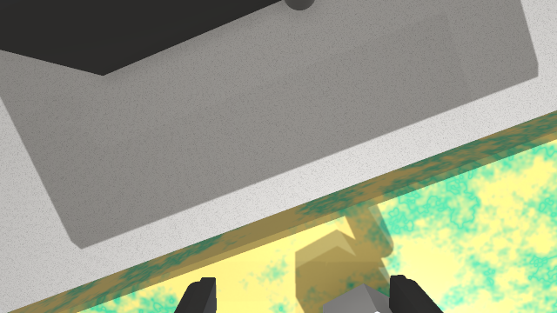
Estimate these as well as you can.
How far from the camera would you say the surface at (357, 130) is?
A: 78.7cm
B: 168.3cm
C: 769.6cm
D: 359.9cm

A

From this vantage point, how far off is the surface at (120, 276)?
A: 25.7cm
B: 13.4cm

B

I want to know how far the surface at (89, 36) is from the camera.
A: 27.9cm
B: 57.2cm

B

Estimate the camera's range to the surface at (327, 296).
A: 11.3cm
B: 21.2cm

A

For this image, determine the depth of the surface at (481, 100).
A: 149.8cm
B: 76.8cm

B

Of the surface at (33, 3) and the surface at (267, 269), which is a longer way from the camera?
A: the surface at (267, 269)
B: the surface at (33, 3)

B

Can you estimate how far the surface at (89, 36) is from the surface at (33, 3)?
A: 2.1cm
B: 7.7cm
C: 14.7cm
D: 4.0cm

C

